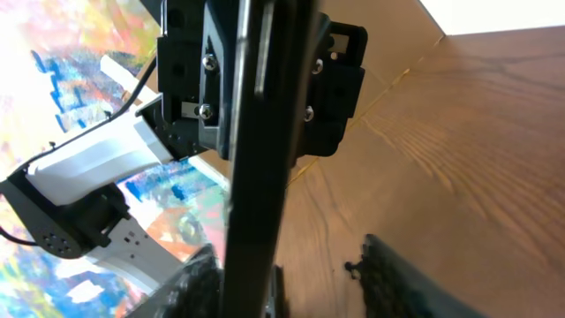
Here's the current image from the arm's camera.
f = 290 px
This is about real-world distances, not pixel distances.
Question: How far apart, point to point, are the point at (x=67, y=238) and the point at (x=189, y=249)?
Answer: 32 inches

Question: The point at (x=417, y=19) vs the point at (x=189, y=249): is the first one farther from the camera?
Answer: no

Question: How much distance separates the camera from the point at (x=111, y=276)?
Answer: 46 inches

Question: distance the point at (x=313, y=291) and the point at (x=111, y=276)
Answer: 39 inches

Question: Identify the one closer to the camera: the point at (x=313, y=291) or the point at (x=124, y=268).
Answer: the point at (x=124, y=268)

